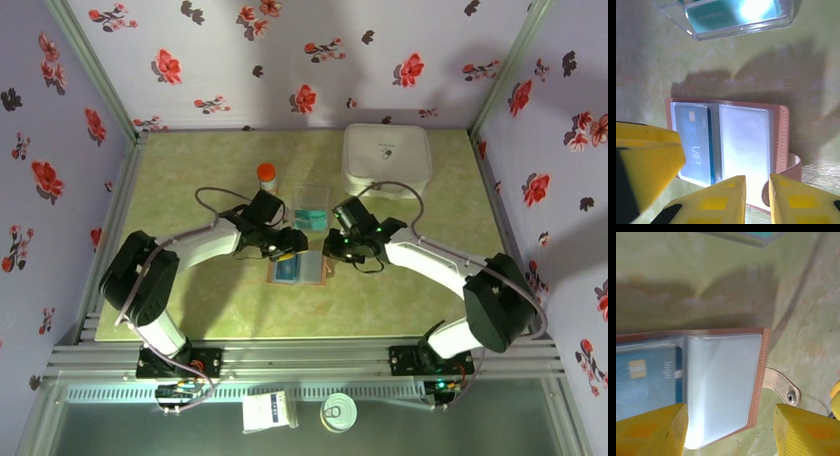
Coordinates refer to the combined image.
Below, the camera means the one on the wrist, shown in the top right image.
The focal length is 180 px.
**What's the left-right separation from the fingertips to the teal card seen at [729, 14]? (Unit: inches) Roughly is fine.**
left 1 inch

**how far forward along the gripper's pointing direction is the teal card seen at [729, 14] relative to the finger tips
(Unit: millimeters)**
104 millimeters

